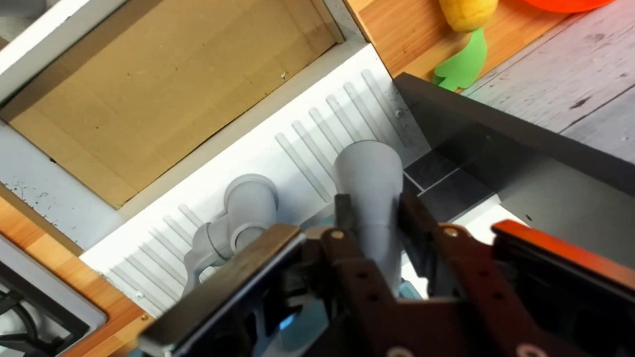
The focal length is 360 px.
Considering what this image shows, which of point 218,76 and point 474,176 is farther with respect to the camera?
point 218,76

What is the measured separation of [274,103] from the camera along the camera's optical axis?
34.5 centimetres

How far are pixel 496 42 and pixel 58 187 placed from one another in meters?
0.435

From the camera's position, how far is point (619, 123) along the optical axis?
0.202 meters

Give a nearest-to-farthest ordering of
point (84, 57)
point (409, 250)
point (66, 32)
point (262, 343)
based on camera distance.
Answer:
point (262, 343) → point (409, 250) → point (66, 32) → point (84, 57)

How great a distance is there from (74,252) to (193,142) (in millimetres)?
154

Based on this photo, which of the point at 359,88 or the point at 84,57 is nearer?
the point at 359,88

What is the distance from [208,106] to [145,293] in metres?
0.199

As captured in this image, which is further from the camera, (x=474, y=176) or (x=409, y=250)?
(x=474, y=176)

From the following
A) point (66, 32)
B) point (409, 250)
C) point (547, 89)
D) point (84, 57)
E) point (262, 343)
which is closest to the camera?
point (262, 343)

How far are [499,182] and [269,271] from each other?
18.5cm

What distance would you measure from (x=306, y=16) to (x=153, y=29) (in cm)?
15.0

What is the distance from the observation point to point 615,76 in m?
0.229

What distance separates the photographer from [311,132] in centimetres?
32.1

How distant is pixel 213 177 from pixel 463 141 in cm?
20.8

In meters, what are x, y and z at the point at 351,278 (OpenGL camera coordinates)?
(0.009, -0.027, -0.097)

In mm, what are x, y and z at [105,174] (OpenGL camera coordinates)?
(-233, 5, -402)

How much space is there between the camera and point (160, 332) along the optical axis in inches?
3.26

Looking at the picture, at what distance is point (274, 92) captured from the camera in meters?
0.382

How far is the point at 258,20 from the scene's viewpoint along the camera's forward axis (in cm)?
36.2

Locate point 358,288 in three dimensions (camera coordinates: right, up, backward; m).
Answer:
(0.011, -0.028, -0.092)

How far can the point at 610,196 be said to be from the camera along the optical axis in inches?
5.29

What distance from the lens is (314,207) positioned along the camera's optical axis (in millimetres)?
348
